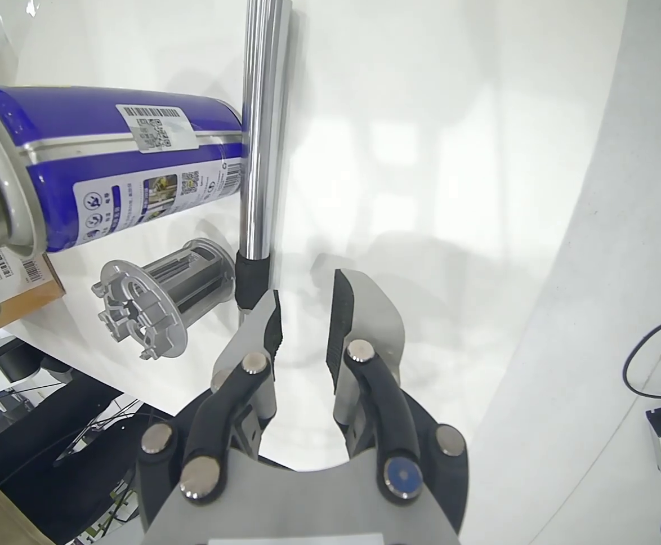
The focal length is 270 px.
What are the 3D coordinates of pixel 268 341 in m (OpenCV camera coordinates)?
(-0.024, 0.027, 0.099)

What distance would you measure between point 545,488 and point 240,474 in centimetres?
127.4

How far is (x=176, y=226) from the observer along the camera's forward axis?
168mm

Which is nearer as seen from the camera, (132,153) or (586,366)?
(132,153)

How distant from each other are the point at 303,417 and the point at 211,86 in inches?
8.65

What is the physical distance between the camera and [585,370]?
699mm

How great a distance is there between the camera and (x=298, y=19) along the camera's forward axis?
9.9cm

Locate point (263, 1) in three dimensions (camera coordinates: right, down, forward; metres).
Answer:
(-0.025, -0.101, 0.096)

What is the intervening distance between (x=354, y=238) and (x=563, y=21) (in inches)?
3.95

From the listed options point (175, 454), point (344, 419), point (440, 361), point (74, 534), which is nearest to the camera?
point (175, 454)

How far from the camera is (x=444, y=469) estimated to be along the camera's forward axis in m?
0.06

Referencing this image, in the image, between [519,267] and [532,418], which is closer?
[519,267]

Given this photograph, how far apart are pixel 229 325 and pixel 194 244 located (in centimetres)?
6.7

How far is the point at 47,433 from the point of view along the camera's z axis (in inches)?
23.50

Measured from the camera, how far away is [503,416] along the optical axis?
0.82 m

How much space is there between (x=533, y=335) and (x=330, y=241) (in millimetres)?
795

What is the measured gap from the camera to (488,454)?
0.88 metres

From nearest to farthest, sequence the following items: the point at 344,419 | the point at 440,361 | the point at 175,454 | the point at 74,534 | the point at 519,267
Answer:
the point at 175,454
the point at 344,419
the point at 519,267
the point at 440,361
the point at 74,534

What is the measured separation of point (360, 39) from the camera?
0.09 metres

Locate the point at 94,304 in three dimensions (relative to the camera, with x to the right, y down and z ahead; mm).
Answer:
(-250, 35, 264)

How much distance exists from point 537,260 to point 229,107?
0.484 feet

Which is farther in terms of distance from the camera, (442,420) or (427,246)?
(442,420)

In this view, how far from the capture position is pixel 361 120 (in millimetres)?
106
